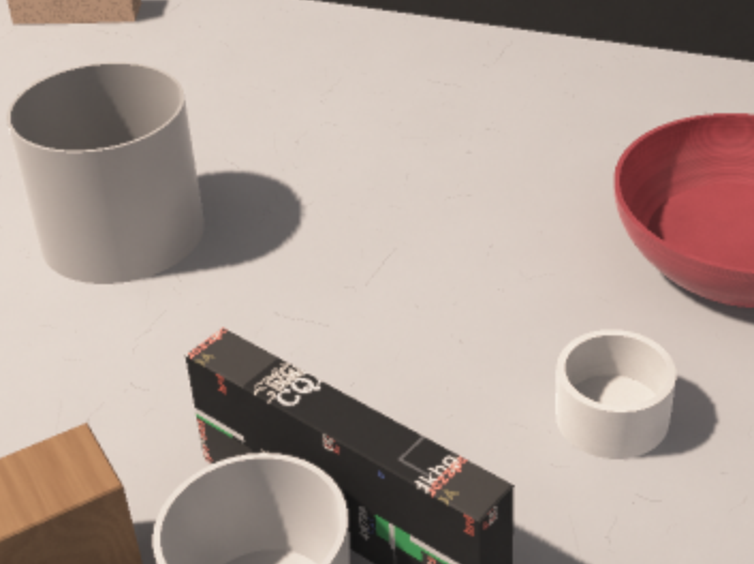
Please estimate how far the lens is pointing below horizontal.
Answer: 39 deg
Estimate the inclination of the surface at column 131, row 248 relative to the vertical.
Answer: 0 deg
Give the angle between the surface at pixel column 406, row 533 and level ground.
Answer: 90 deg
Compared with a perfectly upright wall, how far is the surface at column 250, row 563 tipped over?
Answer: 88 deg
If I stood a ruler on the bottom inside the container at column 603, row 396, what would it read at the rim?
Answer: 2.3cm
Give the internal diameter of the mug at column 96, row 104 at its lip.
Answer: 7.9cm
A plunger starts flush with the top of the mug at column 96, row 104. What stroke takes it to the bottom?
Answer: 7.3cm
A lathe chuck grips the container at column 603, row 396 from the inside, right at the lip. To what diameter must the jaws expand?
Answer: 4.3cm
